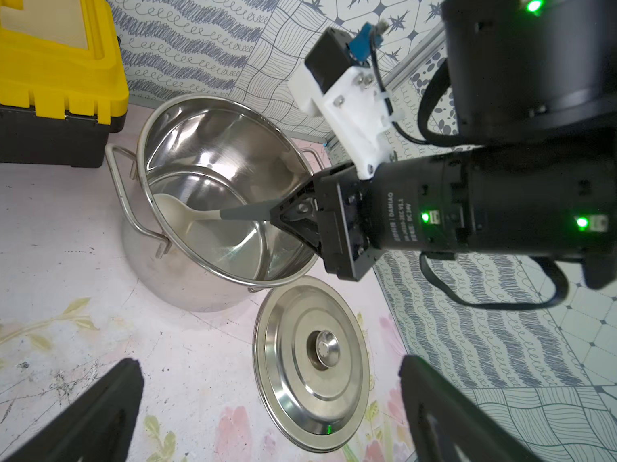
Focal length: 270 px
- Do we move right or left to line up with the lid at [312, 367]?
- right
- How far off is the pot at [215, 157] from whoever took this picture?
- 49.2 cm
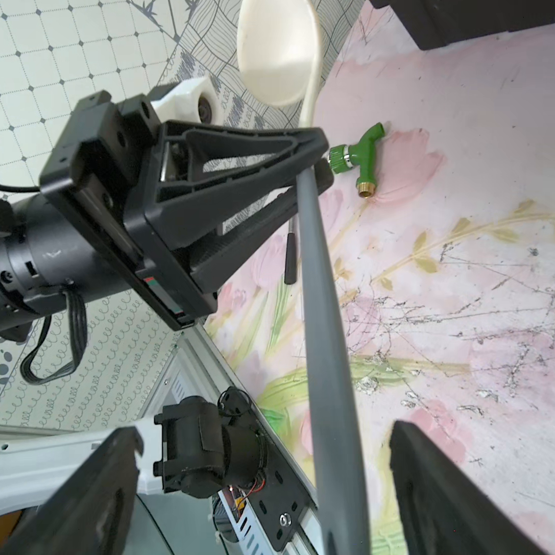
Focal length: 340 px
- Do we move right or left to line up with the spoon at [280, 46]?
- right
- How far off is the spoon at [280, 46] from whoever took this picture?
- 22.7 cm
